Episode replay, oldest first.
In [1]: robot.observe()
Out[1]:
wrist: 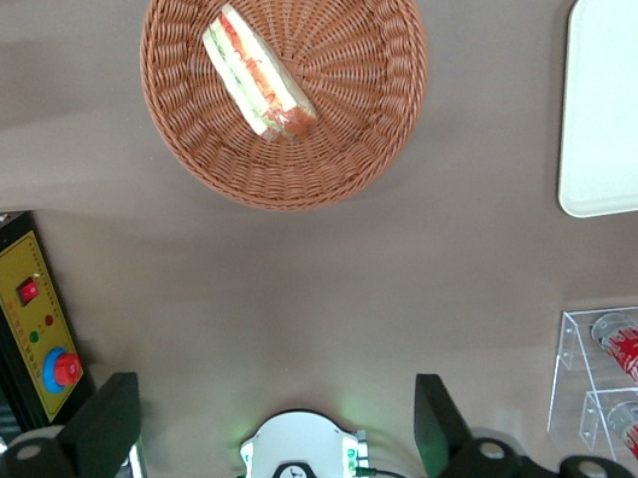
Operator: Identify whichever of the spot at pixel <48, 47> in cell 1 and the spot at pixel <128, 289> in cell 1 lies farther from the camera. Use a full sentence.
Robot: Between the spot at pixel <128, 289> in cell 1 and the spot at pixel <48, 47> in cell 1, the one that lies farther from the camera is the spot at pixel <128, 289> in cell 1.
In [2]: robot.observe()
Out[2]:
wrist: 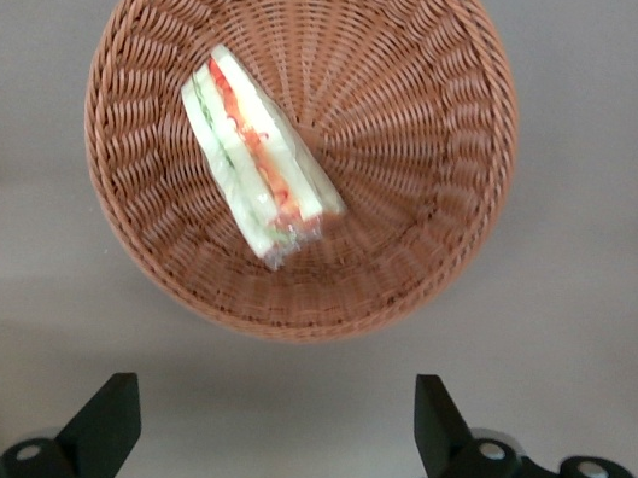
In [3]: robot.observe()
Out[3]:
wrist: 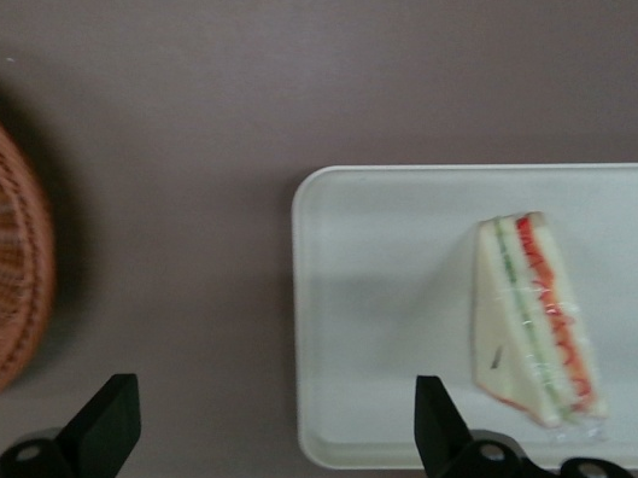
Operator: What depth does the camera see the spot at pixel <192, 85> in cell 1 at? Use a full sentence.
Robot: The camera is separated from the spot at pixel <192, 85> in cell 1 by 52.0 centimetres.
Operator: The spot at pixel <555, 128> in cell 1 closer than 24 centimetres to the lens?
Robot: no
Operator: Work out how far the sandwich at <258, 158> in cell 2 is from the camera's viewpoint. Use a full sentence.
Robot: The depth of the sandwich at <258, 158> in cell 2 is 27.3 centimetres.
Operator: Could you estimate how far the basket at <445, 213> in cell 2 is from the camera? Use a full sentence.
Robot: Along the camera's viewing axis, the basket at <445, 213> in cell 2 is 35.5 centimetres out.
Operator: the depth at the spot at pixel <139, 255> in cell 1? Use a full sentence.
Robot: Looking through the camera, the spot at pixel <139, 255> in cell 1 is about 62.3 centimetres away.
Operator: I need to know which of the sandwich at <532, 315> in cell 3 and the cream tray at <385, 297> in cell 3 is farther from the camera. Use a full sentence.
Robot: Of the sandwich at <532, 315> in cell 3 and the cream tray at <385, 297> in cell 3, the one sitting further away is the cream tray.
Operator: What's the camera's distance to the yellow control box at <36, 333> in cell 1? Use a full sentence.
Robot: The distance between the lens and the yellow control box at <36, 333> in cell 1 is 58.4 centimetres.
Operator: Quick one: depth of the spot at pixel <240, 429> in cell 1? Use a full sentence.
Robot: The spot at pixel <240, 429> in cell 1 appears at a camera distance of 75.2 centimetres.
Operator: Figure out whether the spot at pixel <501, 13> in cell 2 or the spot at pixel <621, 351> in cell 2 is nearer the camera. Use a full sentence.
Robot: When the spot at pixel <621, 351> in cell 2 and the spot at pixel <501, 13> in cell 2 are compared by distance to the camera, the closer is the spot at pixel <501, 13> in cell 2.
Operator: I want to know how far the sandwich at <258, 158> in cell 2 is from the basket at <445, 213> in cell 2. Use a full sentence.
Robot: Between the sandwich at <258, 158> in cell 2 and the basket at <445, 213> in cell 2, the distance is 15.7 centimetres.
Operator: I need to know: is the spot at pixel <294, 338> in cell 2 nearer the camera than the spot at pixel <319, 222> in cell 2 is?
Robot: no
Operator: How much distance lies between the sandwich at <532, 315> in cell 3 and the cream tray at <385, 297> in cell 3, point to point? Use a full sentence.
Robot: The Euclidean distance from the sandwich at <532, 315> in cell 3 to the cream tray at <385, 297> in cell 3 measures 11.1 centimetres.
